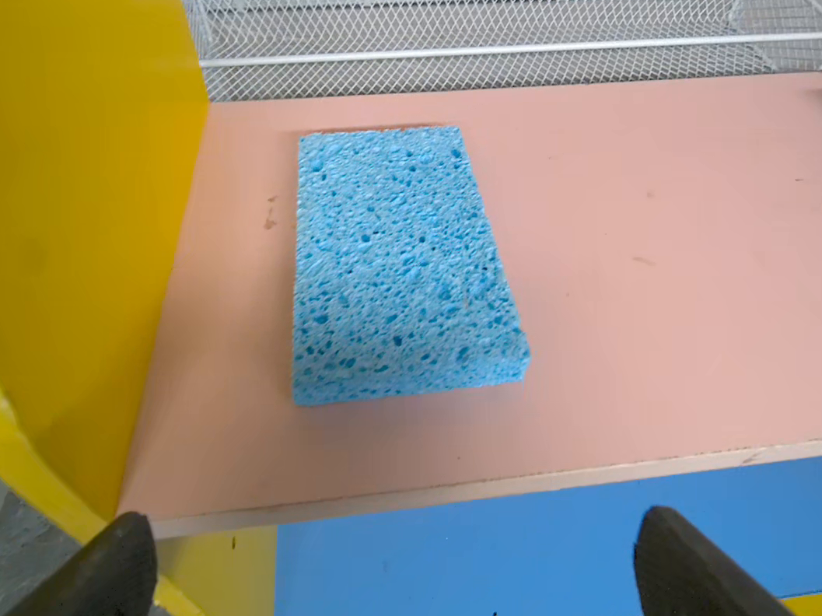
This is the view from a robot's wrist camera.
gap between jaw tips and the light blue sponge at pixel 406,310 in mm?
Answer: 87
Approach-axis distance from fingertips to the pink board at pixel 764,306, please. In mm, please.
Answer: 101
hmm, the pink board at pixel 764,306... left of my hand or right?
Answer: right
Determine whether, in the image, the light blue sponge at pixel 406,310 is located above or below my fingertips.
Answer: above
